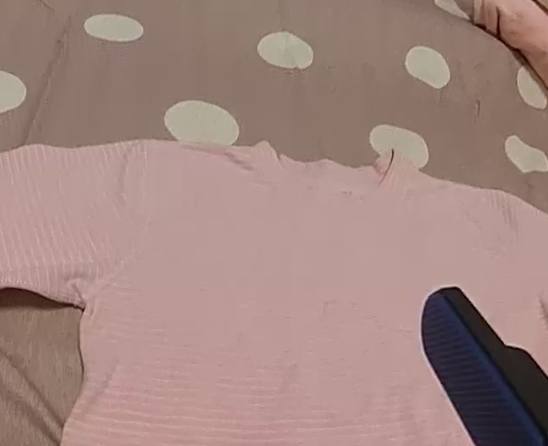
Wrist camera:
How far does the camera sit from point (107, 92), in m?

Roughly 0.44 m.

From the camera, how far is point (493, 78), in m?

Roughly 0.67 m.

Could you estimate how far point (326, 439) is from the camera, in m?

Roughly 0.27 m.

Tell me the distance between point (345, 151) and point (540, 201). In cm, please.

Roughly 24 cm.

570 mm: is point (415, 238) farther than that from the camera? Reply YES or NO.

NO.

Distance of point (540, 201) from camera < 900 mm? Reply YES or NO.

YES.

